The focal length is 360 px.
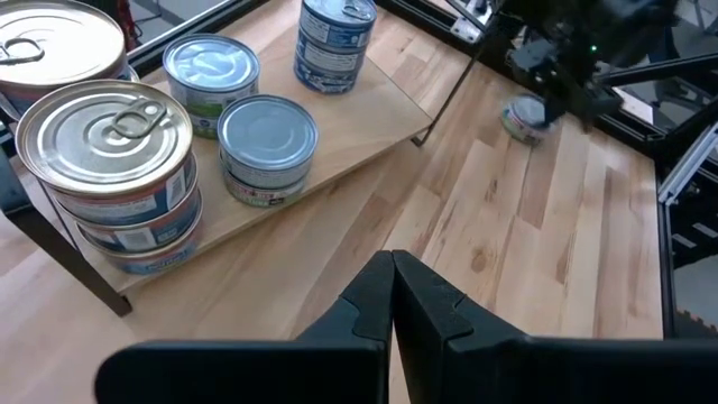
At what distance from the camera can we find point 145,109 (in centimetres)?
22.9

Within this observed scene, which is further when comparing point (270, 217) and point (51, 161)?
point (270, 217)

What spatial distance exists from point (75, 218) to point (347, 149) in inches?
10.65

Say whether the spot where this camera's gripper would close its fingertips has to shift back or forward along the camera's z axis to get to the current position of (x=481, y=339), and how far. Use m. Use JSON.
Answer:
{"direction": "back", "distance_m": 0.052}

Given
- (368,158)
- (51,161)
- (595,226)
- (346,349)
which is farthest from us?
(595,226)

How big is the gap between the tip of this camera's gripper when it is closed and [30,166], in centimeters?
21.2

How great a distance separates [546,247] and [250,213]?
1.240 ft

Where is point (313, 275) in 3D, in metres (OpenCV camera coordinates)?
(-0.049, 0.072, 0.377)

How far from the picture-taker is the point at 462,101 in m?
0.600

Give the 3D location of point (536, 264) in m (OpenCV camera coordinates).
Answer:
(0.223, 0.075, 0.459)

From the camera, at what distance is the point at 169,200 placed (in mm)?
244

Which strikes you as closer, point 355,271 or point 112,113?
point 112,113

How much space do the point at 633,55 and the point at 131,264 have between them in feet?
1.735

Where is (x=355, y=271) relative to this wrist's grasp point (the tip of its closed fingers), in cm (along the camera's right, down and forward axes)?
(-1.7, 5.1, 28.2)

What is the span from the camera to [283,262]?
37.6 cm

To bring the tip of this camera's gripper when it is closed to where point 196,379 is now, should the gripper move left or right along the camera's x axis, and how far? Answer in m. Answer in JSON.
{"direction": "left", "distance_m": 0.026}

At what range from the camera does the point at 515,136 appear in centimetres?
58.6

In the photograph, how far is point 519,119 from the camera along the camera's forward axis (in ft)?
1.874

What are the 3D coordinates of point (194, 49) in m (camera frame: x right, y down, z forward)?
(-0.159, -0.149, 0.346)

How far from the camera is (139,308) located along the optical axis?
0.319 meters

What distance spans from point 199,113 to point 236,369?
359 millimetres

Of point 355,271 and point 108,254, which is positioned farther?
point 355,271

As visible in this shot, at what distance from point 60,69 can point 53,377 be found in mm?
230

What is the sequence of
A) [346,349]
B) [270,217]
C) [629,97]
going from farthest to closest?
[629,97] > [270,217] > [346,349]

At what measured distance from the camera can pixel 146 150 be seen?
0.223 metres

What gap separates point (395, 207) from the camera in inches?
17.72

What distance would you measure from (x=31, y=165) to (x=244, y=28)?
0.424 m
